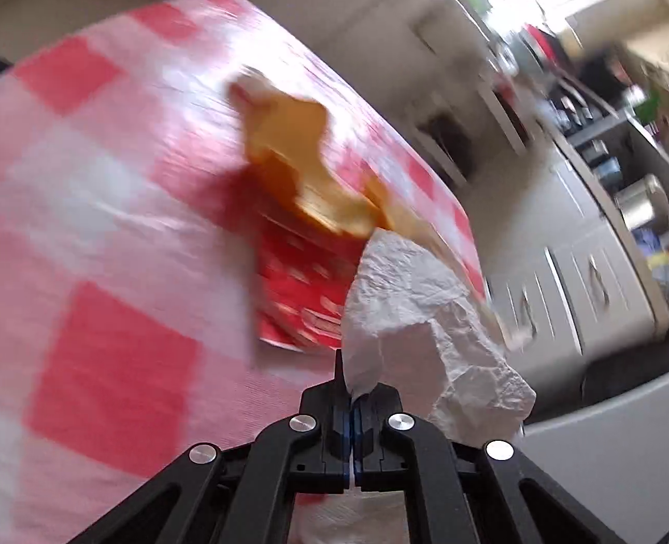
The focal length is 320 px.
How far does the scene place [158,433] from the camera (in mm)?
81

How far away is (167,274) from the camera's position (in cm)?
10.9

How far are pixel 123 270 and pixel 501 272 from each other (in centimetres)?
98.9

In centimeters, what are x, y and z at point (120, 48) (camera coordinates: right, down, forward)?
(-12.7, -13.2, 12.0)

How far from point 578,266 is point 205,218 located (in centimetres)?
91.6

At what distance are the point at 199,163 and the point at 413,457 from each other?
150 mm

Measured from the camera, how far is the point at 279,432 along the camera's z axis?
7.5 centimetres

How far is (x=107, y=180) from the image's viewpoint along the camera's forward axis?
0.100m

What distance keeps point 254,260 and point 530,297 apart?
2.837 feet

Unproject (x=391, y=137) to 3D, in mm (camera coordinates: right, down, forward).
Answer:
(71, -171, 376)

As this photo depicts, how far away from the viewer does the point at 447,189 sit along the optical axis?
460mm

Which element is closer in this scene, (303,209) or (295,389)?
(295,389)

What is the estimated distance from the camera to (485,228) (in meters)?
1.014

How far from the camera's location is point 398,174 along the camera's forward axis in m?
0.331

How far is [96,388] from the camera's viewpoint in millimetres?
72

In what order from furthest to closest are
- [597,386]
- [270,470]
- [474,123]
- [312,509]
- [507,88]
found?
[474,123]
[507,88]
[597,386]
[312,509]
[270,470]

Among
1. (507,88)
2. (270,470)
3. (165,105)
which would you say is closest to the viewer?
(270,470)

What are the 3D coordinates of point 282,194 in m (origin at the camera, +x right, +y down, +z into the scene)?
(-0.026, -0.039, 0.156)

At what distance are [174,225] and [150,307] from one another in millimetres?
37

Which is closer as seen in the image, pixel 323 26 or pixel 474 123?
pixel 323 26

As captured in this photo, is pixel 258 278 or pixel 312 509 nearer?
pixel 312 509

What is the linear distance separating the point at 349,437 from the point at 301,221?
12.2cm

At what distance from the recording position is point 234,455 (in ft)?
0.237
